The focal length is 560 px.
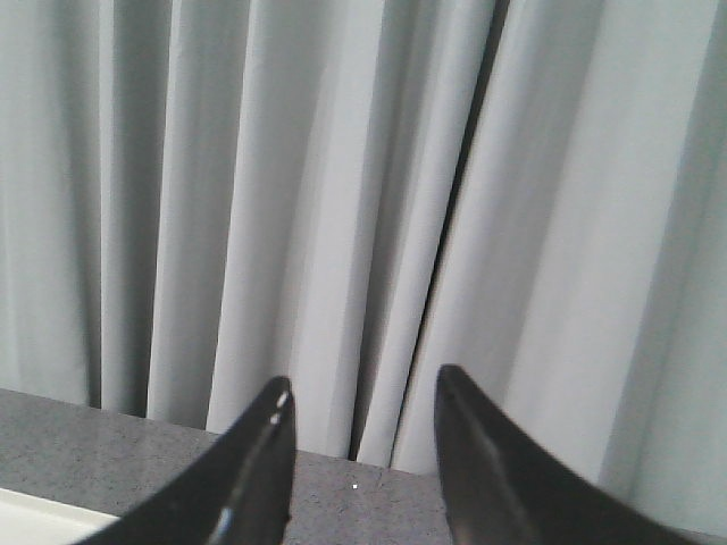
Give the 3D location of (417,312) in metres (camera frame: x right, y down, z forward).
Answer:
(0.067, 0.062, 0.652)

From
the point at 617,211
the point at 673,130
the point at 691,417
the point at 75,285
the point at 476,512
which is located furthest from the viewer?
the point at 75,285

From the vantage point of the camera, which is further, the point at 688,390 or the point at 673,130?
the point at 688,390

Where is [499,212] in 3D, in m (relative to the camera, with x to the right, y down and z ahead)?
(0.158, -0.053, 0.635)

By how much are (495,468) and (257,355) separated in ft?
2.180

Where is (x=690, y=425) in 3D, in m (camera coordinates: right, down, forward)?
(0.383, 0.192, 0.655)

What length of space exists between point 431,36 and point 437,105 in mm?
81

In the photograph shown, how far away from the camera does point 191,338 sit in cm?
73.6

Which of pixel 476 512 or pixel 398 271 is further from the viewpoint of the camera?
pixel 398 271

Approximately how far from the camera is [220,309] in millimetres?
682

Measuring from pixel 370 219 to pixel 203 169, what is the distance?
0.713ft

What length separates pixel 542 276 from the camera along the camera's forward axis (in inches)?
26.34

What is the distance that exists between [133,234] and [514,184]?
0.471 m

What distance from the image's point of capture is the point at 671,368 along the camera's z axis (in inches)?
25.88

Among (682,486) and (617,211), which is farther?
(682,486)

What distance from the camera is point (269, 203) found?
0.670 m

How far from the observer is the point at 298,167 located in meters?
0.676

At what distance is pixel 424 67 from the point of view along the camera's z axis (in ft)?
2.097

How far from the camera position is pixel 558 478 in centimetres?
7.2

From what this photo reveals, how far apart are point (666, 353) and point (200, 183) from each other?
0.587m

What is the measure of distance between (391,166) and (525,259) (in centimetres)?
19.4

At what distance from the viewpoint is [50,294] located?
0.718m

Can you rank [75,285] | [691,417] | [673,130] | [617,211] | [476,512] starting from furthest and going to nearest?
[75,285] → [691,417] → [617,211] → [673,130] → [476,512]
